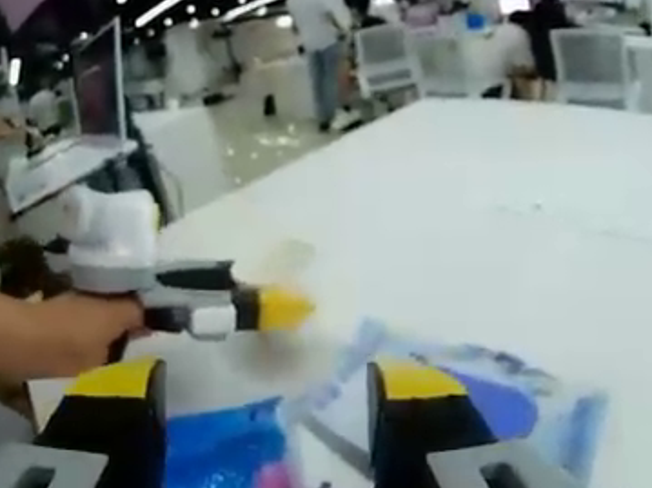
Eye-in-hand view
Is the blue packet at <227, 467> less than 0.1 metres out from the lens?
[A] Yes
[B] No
[B] No
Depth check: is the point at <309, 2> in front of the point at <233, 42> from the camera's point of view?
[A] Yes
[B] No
[A] Yes
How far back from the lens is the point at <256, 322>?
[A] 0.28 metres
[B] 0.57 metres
[A] 0.28 metres
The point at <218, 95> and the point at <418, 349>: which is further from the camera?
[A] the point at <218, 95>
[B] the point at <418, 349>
[A] the point at <218, 95>
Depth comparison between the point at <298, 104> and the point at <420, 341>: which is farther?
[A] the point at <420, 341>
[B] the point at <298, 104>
[B] the point at <298, 104>
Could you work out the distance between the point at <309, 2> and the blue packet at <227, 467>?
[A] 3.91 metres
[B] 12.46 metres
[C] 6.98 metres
[A] 3.91 metres
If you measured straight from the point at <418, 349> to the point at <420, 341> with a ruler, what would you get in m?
0.01 metres
